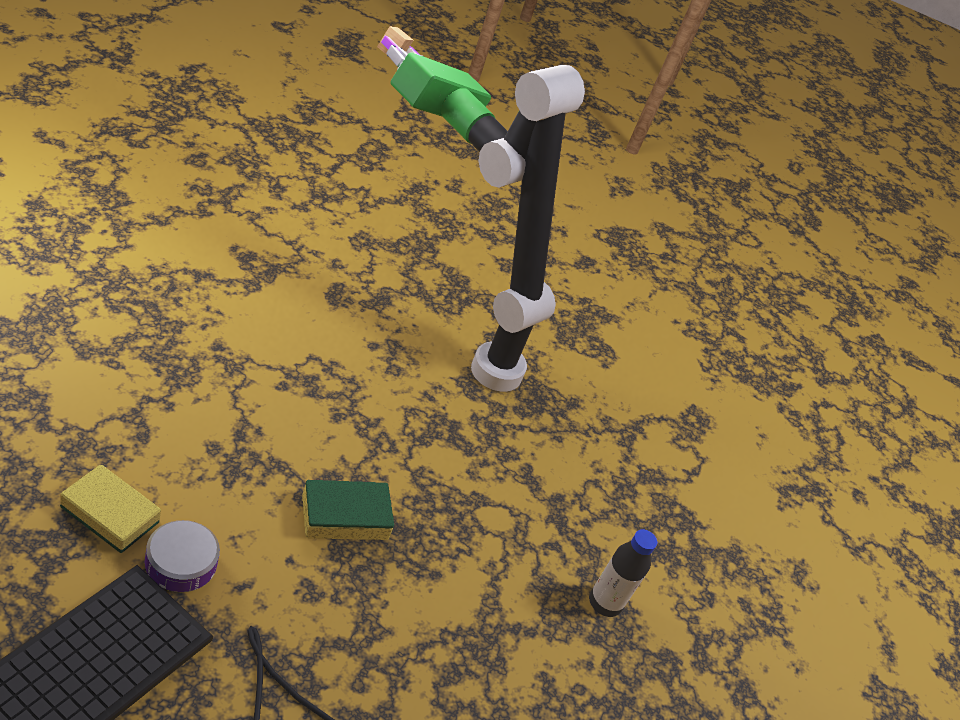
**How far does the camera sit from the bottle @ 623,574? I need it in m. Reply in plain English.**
1.38 metres or so.

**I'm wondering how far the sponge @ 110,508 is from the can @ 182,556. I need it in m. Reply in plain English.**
I get 0.11 metres.

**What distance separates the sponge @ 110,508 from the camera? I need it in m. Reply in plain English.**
The sponge @ 110,508 sits about 1.31 metres away.

